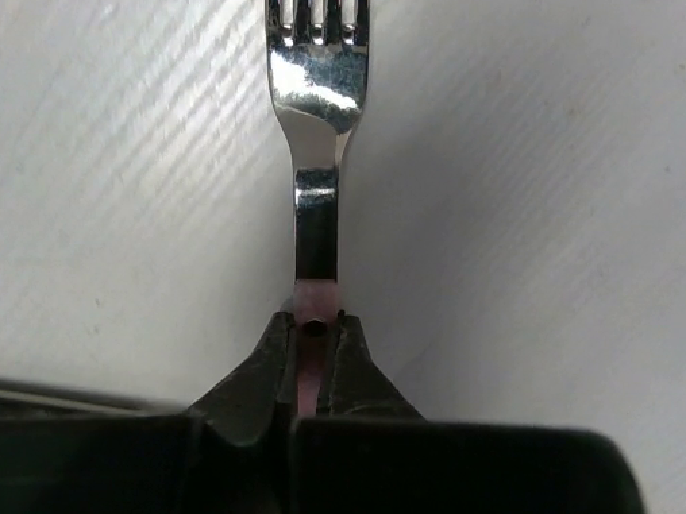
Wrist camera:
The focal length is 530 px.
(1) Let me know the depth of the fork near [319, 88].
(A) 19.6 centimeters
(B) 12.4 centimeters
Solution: B
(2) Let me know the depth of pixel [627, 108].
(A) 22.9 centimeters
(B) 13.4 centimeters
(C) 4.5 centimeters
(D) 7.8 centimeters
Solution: B
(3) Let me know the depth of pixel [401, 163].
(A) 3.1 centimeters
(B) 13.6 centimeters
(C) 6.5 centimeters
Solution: B
